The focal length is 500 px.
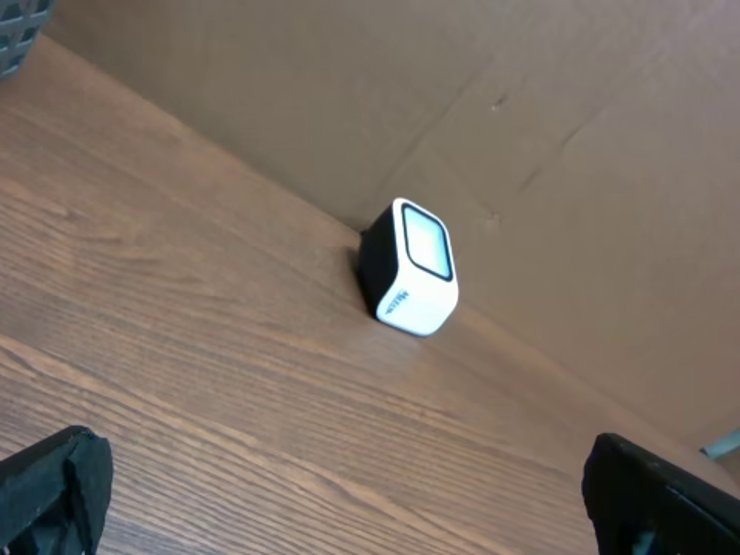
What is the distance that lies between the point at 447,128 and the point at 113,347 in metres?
0.445

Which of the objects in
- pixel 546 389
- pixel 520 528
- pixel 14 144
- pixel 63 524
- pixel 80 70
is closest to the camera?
pixel 63 524

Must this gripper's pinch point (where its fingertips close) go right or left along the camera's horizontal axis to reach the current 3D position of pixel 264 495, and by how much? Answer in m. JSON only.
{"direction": "left", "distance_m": 0.053}

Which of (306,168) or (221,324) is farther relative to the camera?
(306,168)

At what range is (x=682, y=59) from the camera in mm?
566

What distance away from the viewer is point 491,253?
690 millimetres

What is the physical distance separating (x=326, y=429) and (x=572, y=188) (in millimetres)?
464

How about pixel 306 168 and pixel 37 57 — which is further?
pixel 306 168

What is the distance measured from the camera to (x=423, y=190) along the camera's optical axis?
631 mm

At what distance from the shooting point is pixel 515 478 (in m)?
0.466

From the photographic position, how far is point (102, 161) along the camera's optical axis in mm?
404

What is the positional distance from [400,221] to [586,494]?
438 mm

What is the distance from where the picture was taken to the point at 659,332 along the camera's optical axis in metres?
0.788

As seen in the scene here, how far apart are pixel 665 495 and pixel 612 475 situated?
1.4 cm

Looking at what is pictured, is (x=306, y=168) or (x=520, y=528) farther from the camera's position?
(x=306, y=168)

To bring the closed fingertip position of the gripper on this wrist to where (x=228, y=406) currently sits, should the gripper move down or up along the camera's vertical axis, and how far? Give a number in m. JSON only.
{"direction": "down", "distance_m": 0.046}

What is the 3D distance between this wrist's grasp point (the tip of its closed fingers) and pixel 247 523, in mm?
199

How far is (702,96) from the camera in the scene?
59.1 cm

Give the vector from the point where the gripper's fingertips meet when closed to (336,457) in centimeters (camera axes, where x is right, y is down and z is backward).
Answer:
(-1.6, 8.7, -24.1)

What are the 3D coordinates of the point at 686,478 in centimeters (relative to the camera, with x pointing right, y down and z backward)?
(4.7, 3.0, -7.6)

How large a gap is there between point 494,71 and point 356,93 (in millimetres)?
152

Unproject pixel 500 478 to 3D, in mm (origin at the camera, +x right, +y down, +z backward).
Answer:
(115, 178, -449)

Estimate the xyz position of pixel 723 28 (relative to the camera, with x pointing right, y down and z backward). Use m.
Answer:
(0.375, -0.265, -0.551)

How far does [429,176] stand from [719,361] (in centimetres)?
59.0

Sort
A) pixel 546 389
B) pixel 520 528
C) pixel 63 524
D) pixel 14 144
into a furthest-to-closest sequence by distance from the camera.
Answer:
pixel 546 389, pixel 520 528, pixel 14 144, pixel 63 524

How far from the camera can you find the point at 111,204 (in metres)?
0.372

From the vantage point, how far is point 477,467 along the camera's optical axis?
43.7 centimetres
